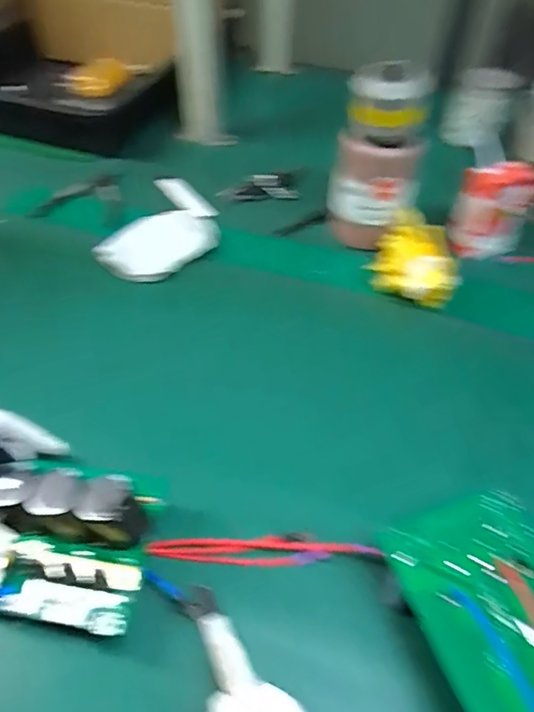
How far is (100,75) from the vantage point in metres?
0.943

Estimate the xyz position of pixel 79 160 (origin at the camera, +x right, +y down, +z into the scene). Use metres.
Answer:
(-0.291, -0.303, 0.785)

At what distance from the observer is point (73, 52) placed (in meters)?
1.096

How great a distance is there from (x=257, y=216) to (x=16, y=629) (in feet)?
1.785

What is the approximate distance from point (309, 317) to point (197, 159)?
431 millimetres

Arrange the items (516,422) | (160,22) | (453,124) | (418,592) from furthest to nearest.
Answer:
1. (160,22)
2. (453,124)
3. (516,422)
4. (418,592)

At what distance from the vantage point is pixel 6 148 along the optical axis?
79.7cm

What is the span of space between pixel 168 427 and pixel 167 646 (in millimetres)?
249

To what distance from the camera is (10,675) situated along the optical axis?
33.8 centimetres

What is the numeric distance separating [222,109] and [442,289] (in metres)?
0.526

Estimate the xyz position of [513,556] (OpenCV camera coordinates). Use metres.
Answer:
(0.170, 0.138, 0.348)

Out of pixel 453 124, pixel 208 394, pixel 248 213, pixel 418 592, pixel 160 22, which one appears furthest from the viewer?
pixel 160 22

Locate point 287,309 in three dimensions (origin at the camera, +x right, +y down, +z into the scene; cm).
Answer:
(2.4, -5.4, 59.5)

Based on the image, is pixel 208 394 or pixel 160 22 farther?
pixel 160 22

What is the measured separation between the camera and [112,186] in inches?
29.05

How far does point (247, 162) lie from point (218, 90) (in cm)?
12.6

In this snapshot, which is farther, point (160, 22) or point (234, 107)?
point (160, 22)

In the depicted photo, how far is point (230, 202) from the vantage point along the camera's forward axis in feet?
2.381

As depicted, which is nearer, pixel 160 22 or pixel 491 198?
pixel 491 198

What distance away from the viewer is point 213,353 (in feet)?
1.909

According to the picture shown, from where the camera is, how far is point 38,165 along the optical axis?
30.49 inches

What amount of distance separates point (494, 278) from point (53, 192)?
59.7 centimetres

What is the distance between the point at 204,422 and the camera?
56.0cm
